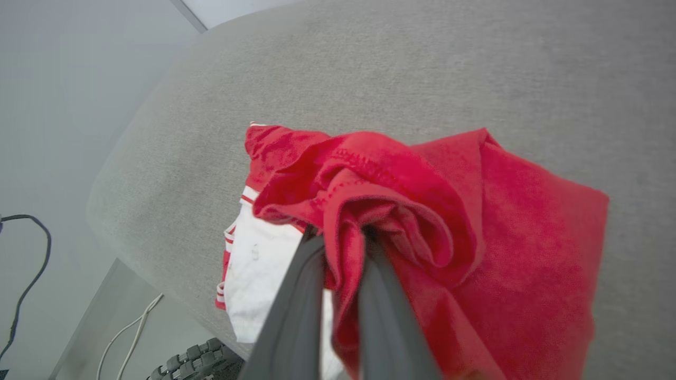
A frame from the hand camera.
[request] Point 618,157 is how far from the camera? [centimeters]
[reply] 15.1
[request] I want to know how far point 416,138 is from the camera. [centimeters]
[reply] 21.2
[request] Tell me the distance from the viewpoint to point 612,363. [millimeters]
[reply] 121
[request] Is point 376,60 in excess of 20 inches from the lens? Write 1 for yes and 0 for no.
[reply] 0
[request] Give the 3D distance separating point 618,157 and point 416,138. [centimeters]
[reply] 12.7
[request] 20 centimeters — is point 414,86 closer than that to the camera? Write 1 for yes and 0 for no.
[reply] 0
